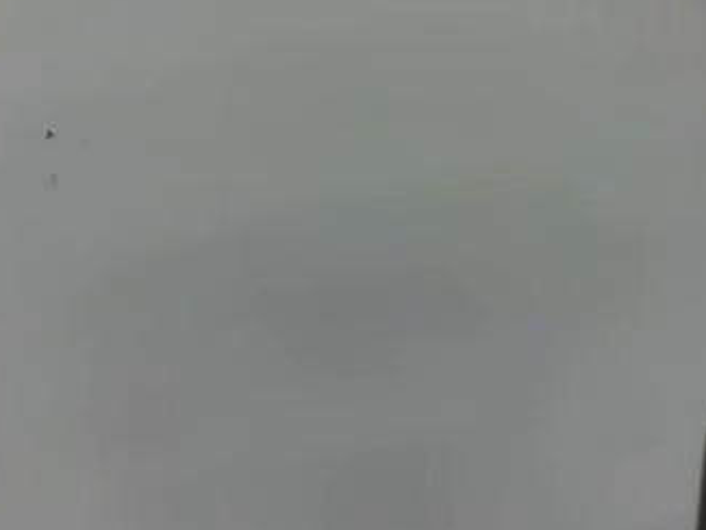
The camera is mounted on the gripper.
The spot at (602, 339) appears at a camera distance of 0.487 meters.
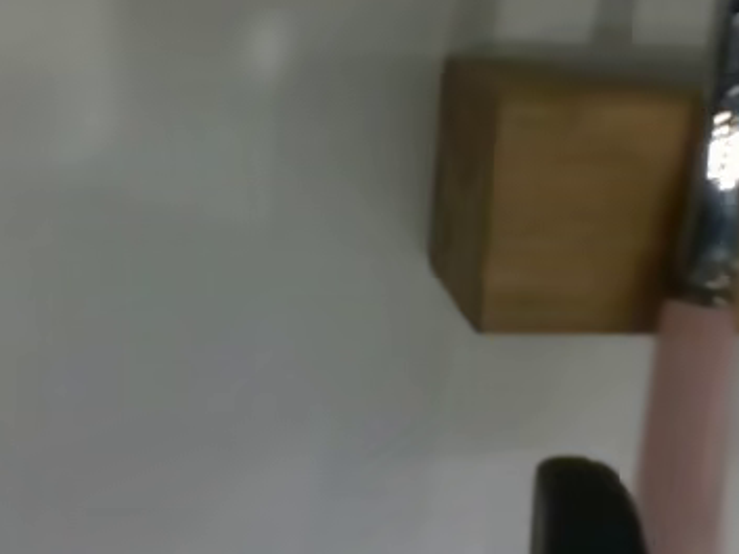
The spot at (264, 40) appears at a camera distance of 0.174 meters.
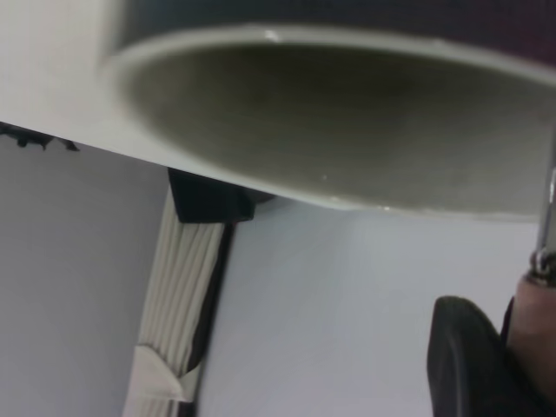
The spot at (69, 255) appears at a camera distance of 1.389 meters.
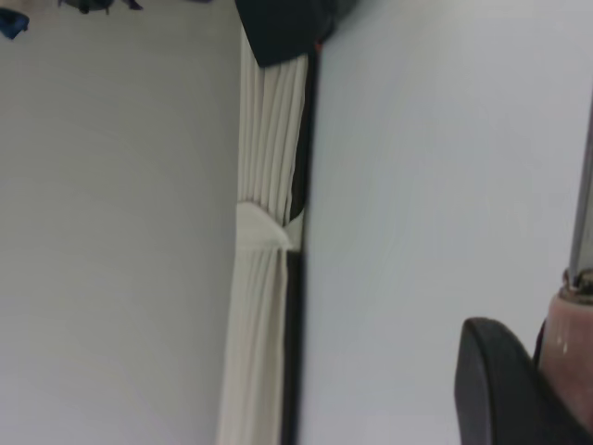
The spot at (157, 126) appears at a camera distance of 1.442 meters.
